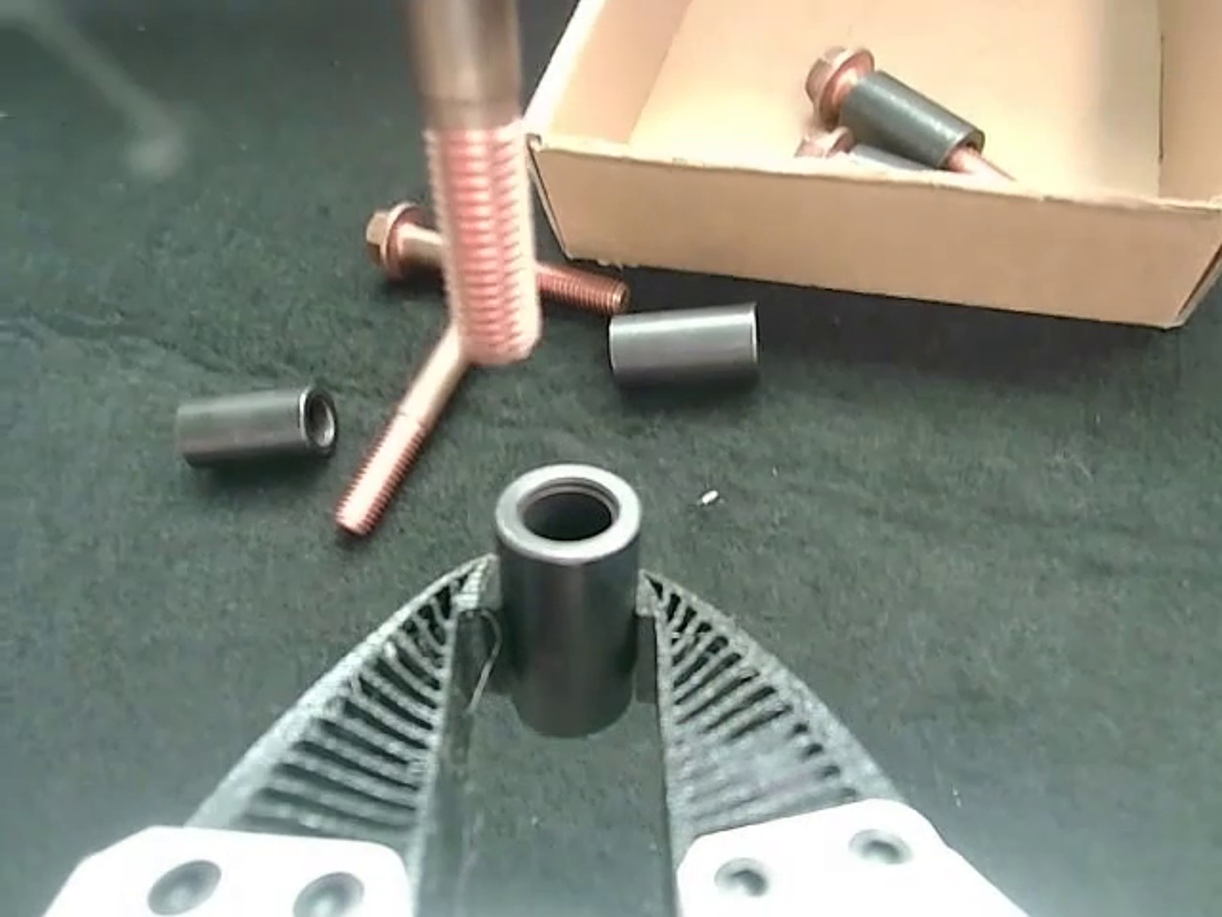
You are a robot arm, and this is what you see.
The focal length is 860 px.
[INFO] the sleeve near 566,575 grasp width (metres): 0.018
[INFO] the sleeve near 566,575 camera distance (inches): 4.3
